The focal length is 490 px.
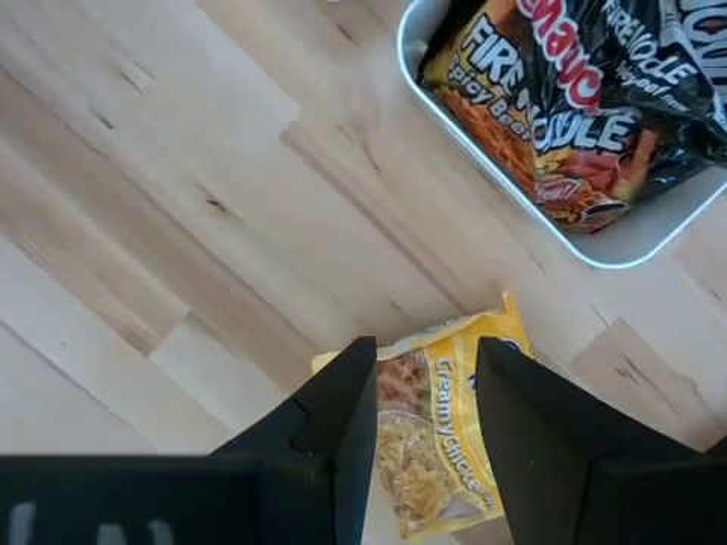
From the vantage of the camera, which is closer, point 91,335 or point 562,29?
point 562,29

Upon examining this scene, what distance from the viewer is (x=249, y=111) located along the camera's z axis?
0.273 meters

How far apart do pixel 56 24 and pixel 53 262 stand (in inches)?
5.22

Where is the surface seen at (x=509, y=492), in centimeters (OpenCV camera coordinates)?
(2.5, 3.8, 8.3)

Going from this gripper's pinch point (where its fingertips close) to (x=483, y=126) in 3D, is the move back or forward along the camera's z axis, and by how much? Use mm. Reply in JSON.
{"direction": "forward", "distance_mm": 112}

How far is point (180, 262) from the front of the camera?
0.959 ft

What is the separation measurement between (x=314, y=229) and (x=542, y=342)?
15.2 cm

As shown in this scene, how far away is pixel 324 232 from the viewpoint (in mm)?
284

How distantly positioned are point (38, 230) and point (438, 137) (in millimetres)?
240

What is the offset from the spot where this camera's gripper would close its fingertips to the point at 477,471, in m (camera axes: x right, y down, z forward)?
(0.050, 0.093, 0.163)

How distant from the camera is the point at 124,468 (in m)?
0.035

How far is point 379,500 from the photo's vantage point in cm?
31.6

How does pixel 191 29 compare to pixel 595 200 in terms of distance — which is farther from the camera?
pixel 191 29

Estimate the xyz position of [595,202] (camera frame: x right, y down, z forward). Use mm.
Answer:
(102, -31, 209)

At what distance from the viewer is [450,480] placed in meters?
0.271

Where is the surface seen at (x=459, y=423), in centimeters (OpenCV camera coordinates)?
(5.3, 8.3, 26.7)

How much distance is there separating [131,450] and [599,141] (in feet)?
1.057

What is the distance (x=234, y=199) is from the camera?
28.3 centimetres

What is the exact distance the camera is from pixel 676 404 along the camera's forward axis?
291 millimetres

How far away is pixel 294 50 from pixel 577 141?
0.158 meters

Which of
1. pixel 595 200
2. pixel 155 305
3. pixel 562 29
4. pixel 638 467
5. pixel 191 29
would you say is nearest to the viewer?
pixel 638 467

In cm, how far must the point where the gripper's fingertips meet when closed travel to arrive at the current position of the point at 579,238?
15.0

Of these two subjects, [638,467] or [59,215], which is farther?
[59,215]

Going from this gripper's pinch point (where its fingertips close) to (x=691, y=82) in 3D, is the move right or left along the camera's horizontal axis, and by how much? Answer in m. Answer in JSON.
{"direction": "right", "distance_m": 0.088}

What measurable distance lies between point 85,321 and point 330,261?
156mm

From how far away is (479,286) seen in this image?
0.934 ft

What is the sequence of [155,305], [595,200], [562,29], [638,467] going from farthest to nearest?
[155,305], [595,200], [562,29], [638,467]
